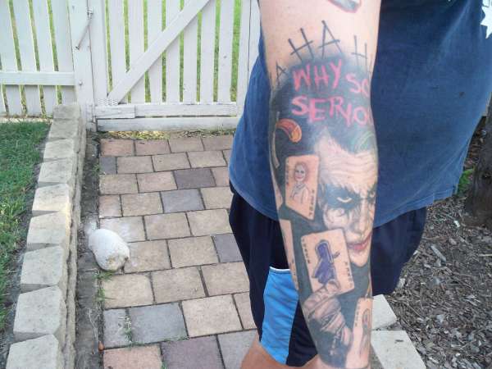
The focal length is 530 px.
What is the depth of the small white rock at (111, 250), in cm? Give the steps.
Edge pixels: (108, 229), (109, 271)
Physical span ≈ 16.9 cm
Span in the image = √((109 - 108)² + (271 - 229)²) = 42 px
Depth = focal length · physical span / span in the image = 530 · 16.9 / 42 = 213.3 cm
